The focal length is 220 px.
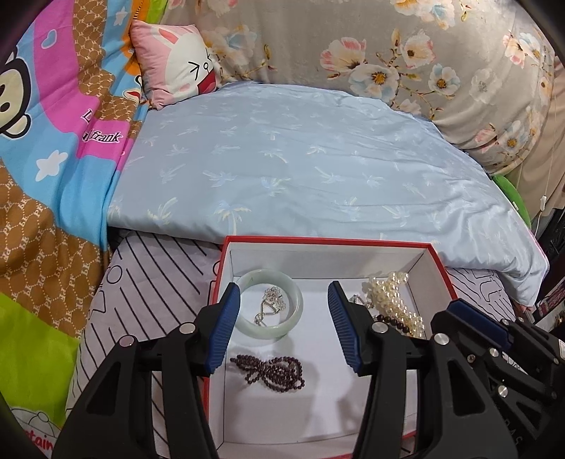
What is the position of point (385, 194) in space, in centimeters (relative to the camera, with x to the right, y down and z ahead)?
(16.8, -5.7, 32.4)

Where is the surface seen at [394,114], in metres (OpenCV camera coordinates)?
(0.478, -0.488, 0.743)

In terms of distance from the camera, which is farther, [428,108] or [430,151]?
[428,108]

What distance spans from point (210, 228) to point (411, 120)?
0.954 metres

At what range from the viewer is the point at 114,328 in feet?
0.522

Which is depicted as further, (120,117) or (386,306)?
(120,117)

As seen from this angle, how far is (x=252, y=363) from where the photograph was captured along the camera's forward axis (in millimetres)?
161

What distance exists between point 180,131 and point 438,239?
518 millimetres

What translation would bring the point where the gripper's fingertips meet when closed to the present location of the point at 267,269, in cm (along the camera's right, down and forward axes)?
(-1.5, 0.6, 8.9)

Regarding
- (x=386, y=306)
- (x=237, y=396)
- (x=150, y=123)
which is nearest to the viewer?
(x=237, y=396)

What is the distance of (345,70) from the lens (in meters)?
0.698

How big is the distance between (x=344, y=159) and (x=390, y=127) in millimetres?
425

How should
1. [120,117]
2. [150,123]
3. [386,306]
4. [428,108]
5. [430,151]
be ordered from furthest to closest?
1. [428,108]
2. [430,151]
3. [150,123]
4. [120,117]
5. [386,306]

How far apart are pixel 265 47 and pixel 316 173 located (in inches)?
28.36

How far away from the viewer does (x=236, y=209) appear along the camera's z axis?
0.252 metres

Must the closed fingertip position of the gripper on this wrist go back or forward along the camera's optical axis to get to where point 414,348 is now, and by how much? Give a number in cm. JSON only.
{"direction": "back", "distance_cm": 6.7}

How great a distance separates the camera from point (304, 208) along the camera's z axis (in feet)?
0.896

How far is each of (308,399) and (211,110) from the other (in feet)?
2.068

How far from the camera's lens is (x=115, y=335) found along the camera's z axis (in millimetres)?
154

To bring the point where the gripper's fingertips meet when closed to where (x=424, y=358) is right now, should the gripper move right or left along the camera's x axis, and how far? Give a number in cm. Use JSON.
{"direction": "right", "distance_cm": 5.4}

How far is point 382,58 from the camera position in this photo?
611 mm

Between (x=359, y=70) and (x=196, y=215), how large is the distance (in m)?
0.890

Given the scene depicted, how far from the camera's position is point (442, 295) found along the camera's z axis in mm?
182

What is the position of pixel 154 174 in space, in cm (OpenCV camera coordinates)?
(-19.5, -8.4, 28.2)

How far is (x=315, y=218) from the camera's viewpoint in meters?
0.263

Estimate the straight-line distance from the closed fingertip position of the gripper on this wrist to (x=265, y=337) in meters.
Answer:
0.085

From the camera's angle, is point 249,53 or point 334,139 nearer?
point 334,139
